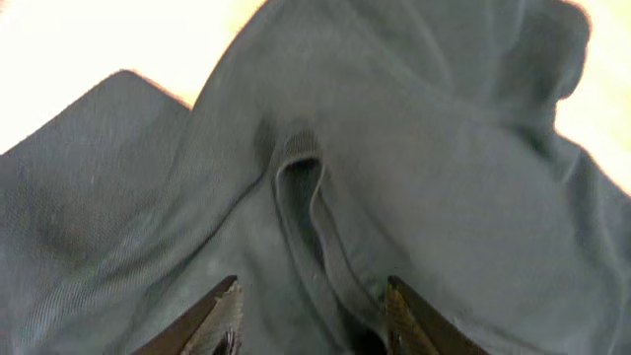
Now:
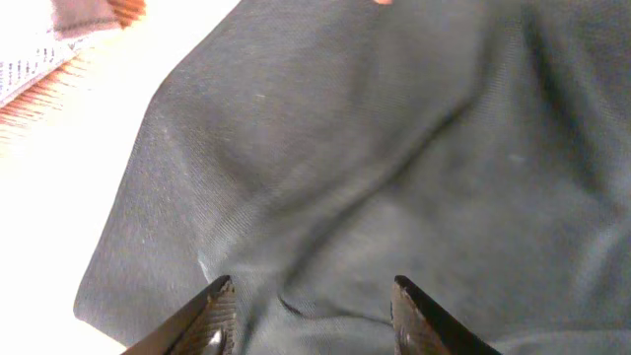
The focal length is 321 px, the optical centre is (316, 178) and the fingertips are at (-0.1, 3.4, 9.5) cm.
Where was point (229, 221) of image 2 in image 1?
[50, 297]
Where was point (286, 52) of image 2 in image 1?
[116, 143]
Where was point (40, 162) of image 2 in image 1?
out of view
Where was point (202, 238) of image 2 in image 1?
[18, 323]
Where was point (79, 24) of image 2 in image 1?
out of view
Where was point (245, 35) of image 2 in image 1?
[76, 128]
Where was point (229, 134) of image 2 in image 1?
[55, 214]
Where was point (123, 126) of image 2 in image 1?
out of view
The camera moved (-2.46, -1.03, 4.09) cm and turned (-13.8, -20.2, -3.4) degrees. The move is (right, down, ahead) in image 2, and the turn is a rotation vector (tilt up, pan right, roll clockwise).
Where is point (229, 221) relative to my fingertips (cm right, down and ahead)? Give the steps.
Match in image 1: (50, 297)
Lens distortion: small
Without the rotation = (50, 297) rotated by (13.8, 20.2, 3.4) degrees = (207, 192)
Disparity in y = 192 − 221 = -29 px
Pixels from centre = 192 − 178 = 14 px
Depth = (focal length × move down − pixels from centre × move ahead) / disparity = (321 × (-1.03) − 14 × 4.09) / (-29) = (-330.63 − 57.26) / (-29) = -387.89 / (-29) = 13.4 cm
Right of the camera = (x − centre x) × depth / focal length = (229 − 316) × 13.4 / 321 = -3.6 cm
Down from the camera = (y − centre y) × depth / focal length = (221 − 178) × 13.4 / 321 = 1.8 cm
From the fingertips = (right, down, depth) − fingertips = (-3.6, 1.8, 13.4) − (-0.1, 3.4, 9.5) = (-3.5, -1.6, 3.9) cm
Would the fingertips close on that exact spot? no
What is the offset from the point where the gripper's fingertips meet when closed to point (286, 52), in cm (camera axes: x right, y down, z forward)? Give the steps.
Match in image 1: (116, 143)
Lens distortion: small
Without the rotation = (116, 143) rotated by (13.8, 20.2, 3.4) degrees = (247, 63)
Disparity in x = 247 − 286 = -39 px
Pixels from centre = 247 − 316 = -69 px
Depth = (focal length × move right − pixels from centre × move ahead) / disparity = (321 × (-2.46) − (-69) × 4.09) / (-39) = (-789.66 − (-282.21)) / (-39) = -507.45 / (-39) = 13.0 cm
Right of the camera = (x − centre x) × depth / focal length = (286 − 316) × 13.0 / 321 = -1.2 cm
Down from the camera = (y − centre y) × depth / focal length = (52 − 178) × 13.0 / 321 = -5.1 cm
From the fingertips = (right, down, depth) − fingertips = (-1.2, -5.1, 13.0) − (-0.1, 3.4, 9.5) = (-1.1, -8.5, 3.5) cm
Would the fingertips close on that exact spot? no
